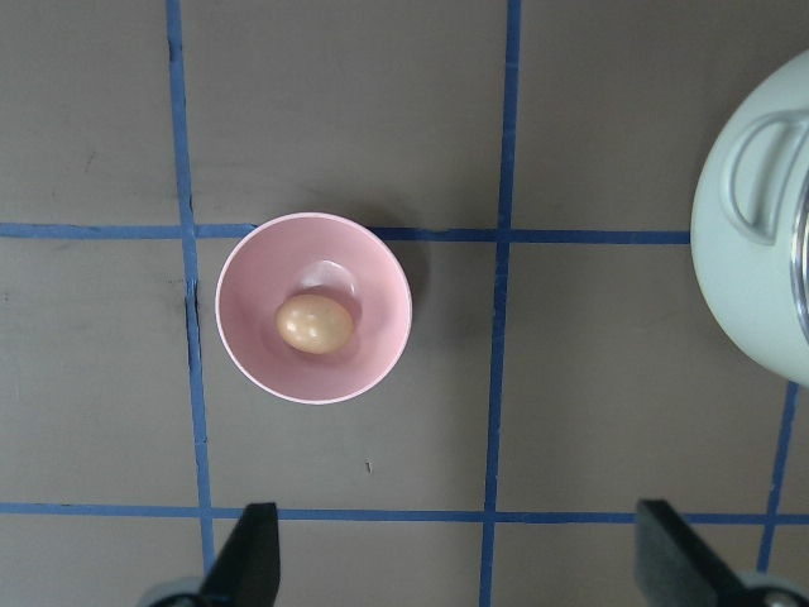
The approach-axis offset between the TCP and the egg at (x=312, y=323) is 26.4 centimeters.
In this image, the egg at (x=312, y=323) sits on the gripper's left.
